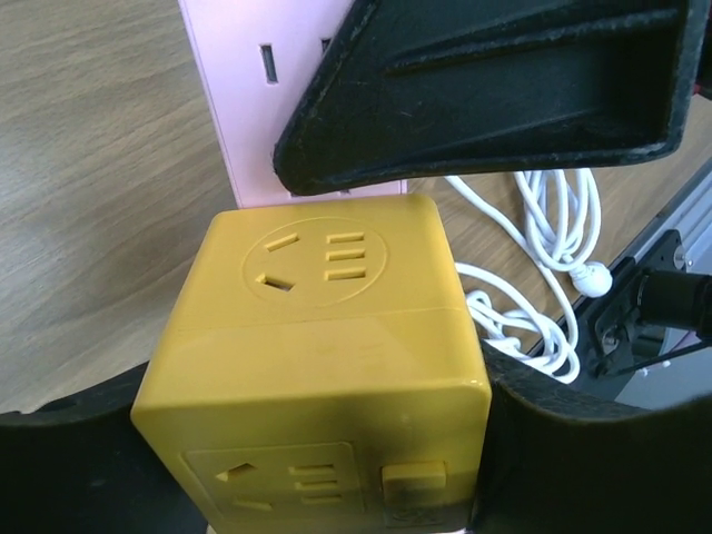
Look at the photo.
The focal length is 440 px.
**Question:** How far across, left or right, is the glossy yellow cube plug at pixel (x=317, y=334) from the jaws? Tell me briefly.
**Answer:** Approximately 2 mm to the left.

